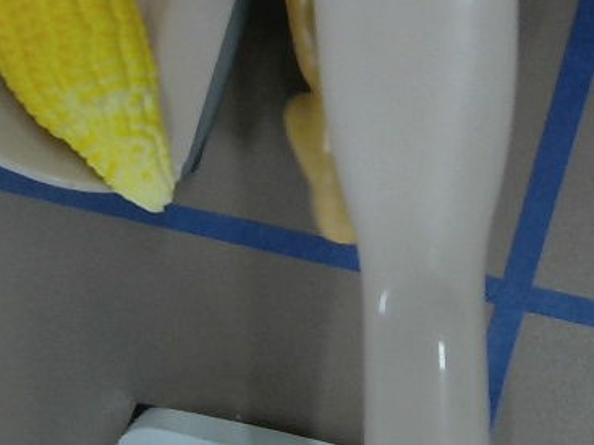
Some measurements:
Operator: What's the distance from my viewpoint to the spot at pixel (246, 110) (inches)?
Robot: The estimated depth of the spot at pixel (246, 110) from the camera is 9.7 in.
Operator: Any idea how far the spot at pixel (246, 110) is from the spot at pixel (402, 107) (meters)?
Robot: Measured in 3D, the distance from the spot at pixel (246, 110) to the spot at pixel (402, 107) is 0.133 m.
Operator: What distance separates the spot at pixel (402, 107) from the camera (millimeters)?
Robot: From the lens, the spot at pixel (402, 107) is about 119 mm away.
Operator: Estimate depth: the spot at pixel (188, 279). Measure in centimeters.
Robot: The spot at pixel (188, 279) lies at roughly 27.7 cm from the camera.
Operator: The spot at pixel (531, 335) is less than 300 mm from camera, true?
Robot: yes
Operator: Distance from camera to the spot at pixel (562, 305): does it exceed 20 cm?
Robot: yes
